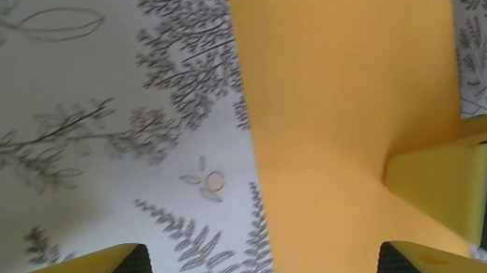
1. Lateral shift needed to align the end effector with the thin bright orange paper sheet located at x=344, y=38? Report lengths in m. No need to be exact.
right: 0.03 metres
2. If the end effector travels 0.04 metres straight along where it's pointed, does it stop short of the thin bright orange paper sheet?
yep
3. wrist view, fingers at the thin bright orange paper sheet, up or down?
up
